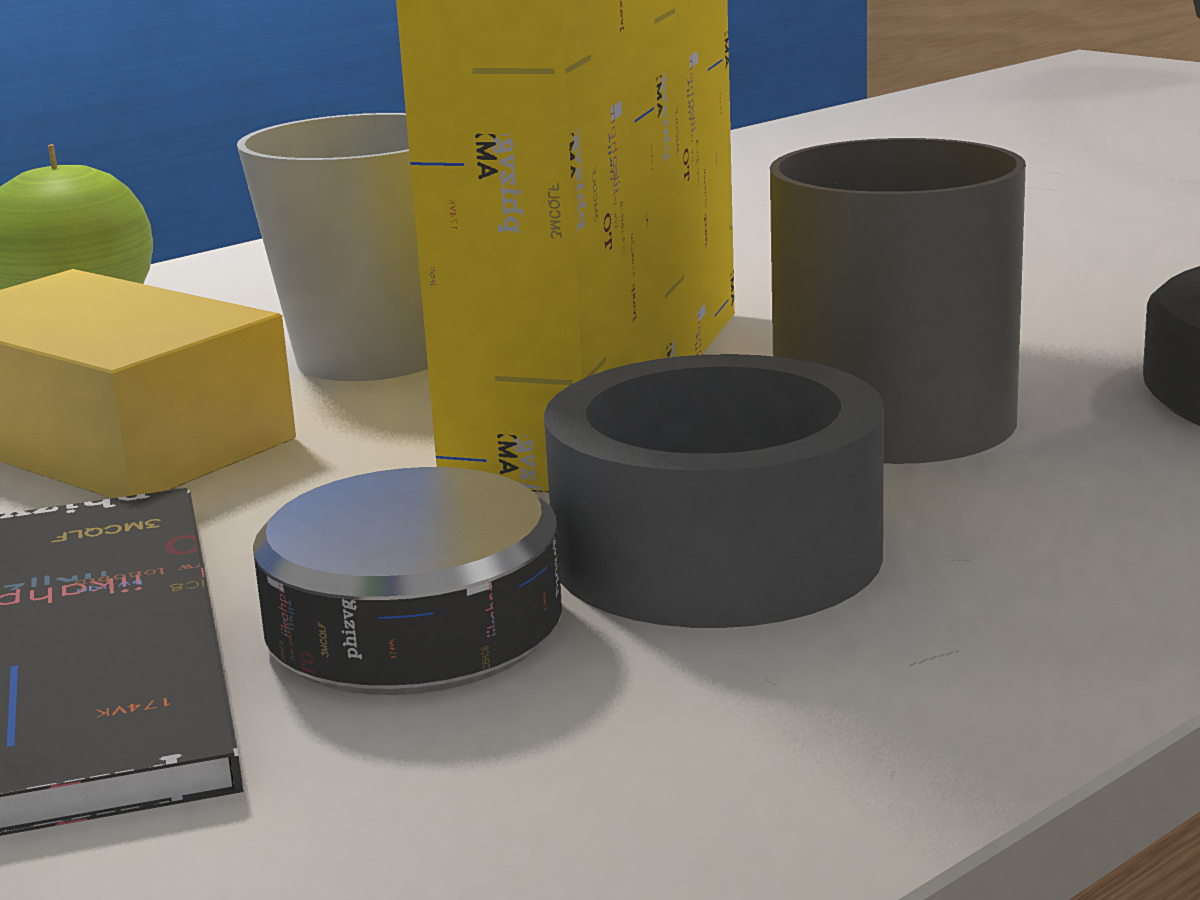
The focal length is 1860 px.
Query: Quick one: depth of the cup at <341, 242>?
Result: I'd say 28.1 inches.
Query: please estimate depth for the mug at <906, 282>
Result: Depth: 24.0 inches.
Query: Depth to pixel <487, 290>, please.
Result: About 23.8 inches.
Query: From where the camera stands, is pixel <858, 586> or the box at <136, 383> closer?
Result: The nearer one is pixel <858, 586>.
Query: From pixel <435, 325>, how far is the box at <136, 383>?
Result: Around 4.1 inches.
Query: Which of the two, pixel <135, 636> or pixel <435, 325>, is further from the camera?
Result: Probably pixel <435, 325>.
Query: Tell me: pixel <1, 500> or pixel <644, 615>, which is nearer the camera?
Result: Pixel <644, 615> sits closer.
Query: Estimate the distance from the camera to pixel <301, 367>.
Result: The depth is 29.8 inches.
